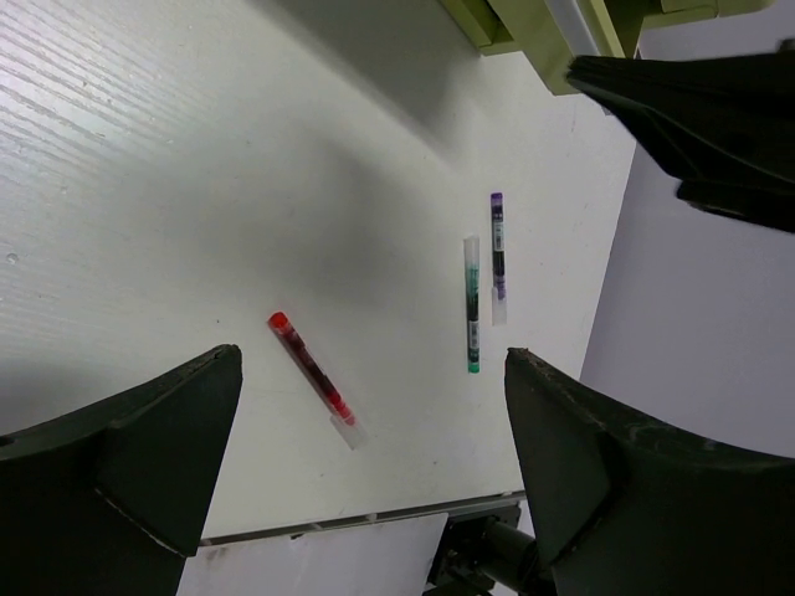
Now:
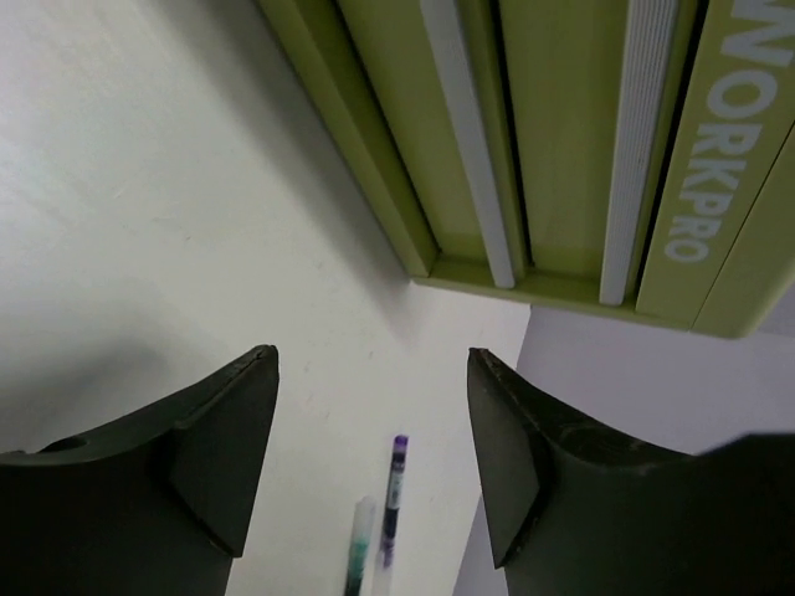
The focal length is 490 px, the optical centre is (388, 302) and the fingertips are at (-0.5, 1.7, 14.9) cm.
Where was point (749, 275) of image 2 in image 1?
out of view
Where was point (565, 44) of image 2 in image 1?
out of view
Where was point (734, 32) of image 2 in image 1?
out of view
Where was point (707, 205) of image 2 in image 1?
out of view
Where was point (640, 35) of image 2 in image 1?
out of view
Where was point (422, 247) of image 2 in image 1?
[482, 18]
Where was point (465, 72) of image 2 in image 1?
out of view
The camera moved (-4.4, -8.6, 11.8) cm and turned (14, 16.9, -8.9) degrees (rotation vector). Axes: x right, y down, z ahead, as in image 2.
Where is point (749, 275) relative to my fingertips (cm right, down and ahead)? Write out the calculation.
Match in image 1: out of view, so can't triangulate
Estimated depth ≈ 21.9 cm
Right of the camera ≈ 16.4 cm
Down from the camera ≈ -1.3 cm
From the fingertips = (right, down, depth) − fingertips = (16.4, -1.3, 21.9) − (-0.5, 1.7, 14.9) = (16.9, -3.0, 7.0) cm
Would the fingertips close on that exact spot? no
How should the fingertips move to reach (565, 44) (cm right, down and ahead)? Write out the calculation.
Match in image 1: out of view, so can't triangulate
Estimated depth ≈ 16.5 cm
Right of the camera ≈ 6.1 cm
Down from the camera ≈ -8.8 cm
From the fingertips = (right, down, depth) − fingertips = (6.1, -8.8, 16.5) − (-0.5, 1.7, 14.9) = (6.6, -10.5, 1.6) cm
Would the fingertips close on that exact spot? no
